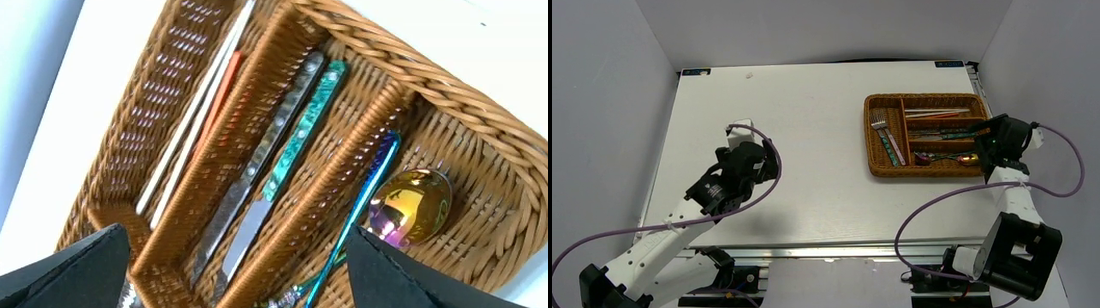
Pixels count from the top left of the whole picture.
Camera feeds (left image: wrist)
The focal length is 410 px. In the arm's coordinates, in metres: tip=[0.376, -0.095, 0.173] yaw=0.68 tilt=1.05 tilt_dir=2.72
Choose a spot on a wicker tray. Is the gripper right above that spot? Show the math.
Wicker tray: at (503, 133)
Going straight down, the gripper lands at: (374, 218)
Offset right in the picture: about 0.072 m
Offset up in the picture: about 0.043 m
Picture right, in the arm's axes = (cos(yaw), sin(yaw)) = (cos(0.68), sin(0.68)) = (0.778, 0.629)
Picture up, in the arm's axes = (-sin(yaw), cos(yaw)) = (-0.629, 0.778)
Move = offset right * picture right + offset up * picture up = 0.072 * (0.778, 0.629) + 0.043 * (-0.629, 0.778) = (0.029, 0.079) m
New position = tip + move = (0.376, -0.095) + (0.029, 0.079) = (0.405, -0.016) m
Distance to move = sqrt(0.029^2 + 0.079^2) = 0.084 m
Lined up (within 0.02 m)? 0.084 >= 0.02, so no
